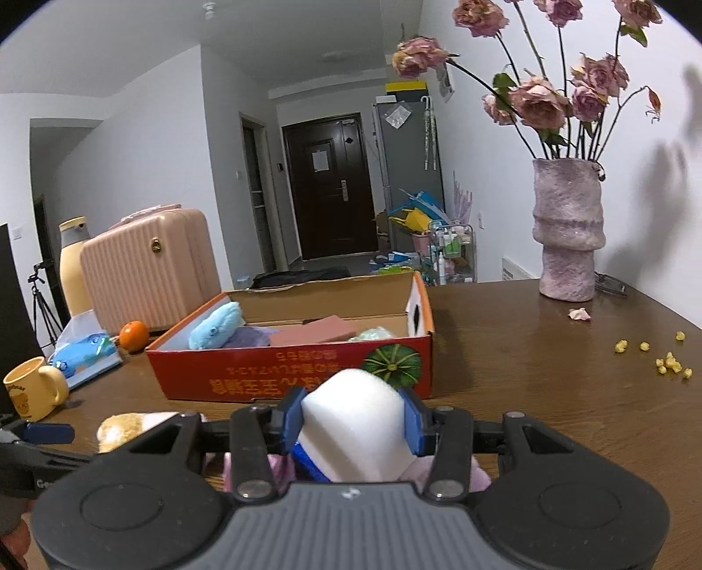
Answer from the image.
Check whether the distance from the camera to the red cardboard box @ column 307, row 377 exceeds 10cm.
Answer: yes
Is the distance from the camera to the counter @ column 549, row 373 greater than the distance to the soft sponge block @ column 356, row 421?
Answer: yes
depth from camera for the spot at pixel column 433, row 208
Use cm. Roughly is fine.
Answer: 229cm
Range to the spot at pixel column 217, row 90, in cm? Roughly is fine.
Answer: 244cm
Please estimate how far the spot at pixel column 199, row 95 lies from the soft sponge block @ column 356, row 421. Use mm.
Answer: 3209mm
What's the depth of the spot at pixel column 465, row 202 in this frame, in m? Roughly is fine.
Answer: 2.03m
